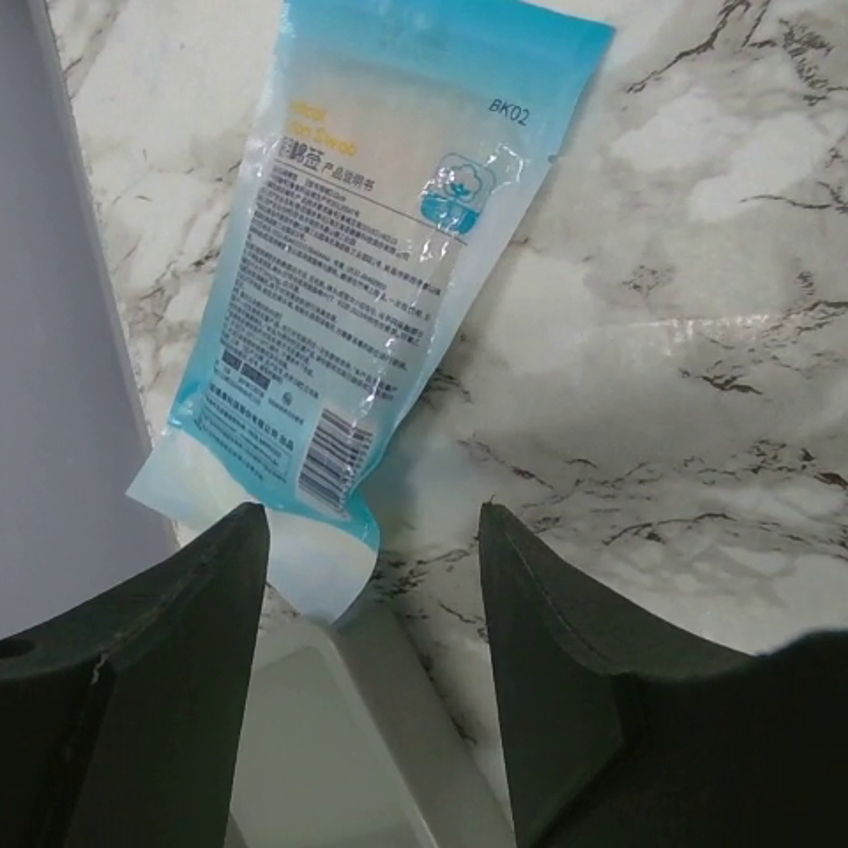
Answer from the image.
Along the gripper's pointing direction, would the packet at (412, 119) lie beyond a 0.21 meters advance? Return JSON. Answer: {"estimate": false}
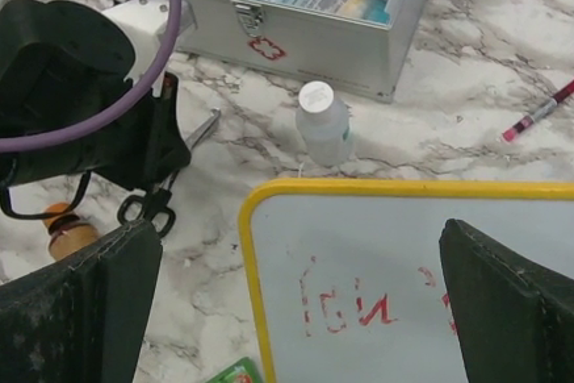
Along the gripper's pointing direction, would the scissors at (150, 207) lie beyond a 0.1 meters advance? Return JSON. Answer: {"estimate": true}
